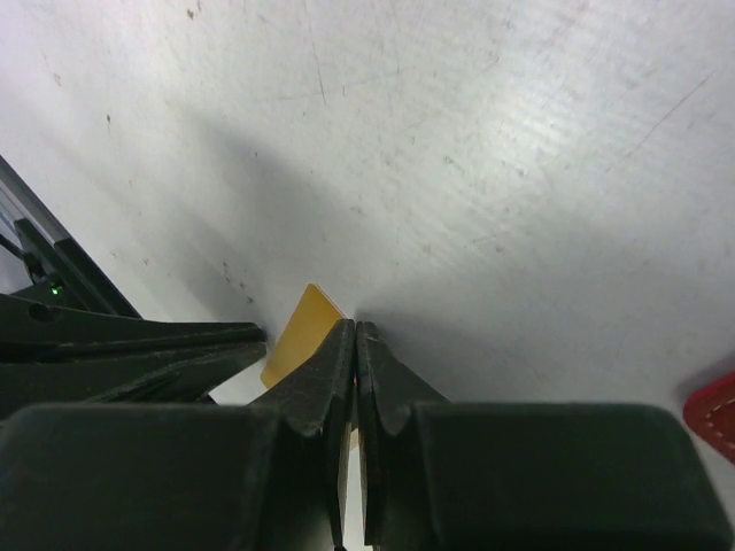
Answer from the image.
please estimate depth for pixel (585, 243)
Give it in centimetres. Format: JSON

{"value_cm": 9.2}

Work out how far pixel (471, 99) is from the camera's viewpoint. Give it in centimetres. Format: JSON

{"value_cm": 9.5}

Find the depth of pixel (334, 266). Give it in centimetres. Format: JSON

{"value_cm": 14.8}

